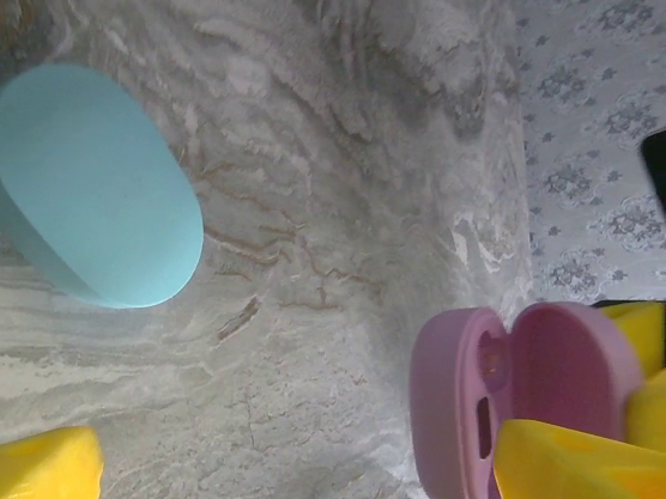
Question: Relative to the gripper, where exactly is the blue oval case at 73,172: left/right, above/below, ahead/behind?
A: right 4.7 centimeters / up 4.8 centimeters / forward 2.9 centimeters
B: left 4.7 centimeters / up 4.8 centimeters / forward 2.9 centimeters
C: left 4.7 centimeters / down 4.8 centimeters / forward 2.9 centimeters
D: right 4.7 centimeters / down 4.8 centimeters / forward 2.9 centimeters
Answer: B

Question: Measure the gap from the fingertips to the pink case at 563,370.
A: 7.3 centimeters
B: 15.3 centimeters
C: 3.5 centimeters
Answer: A

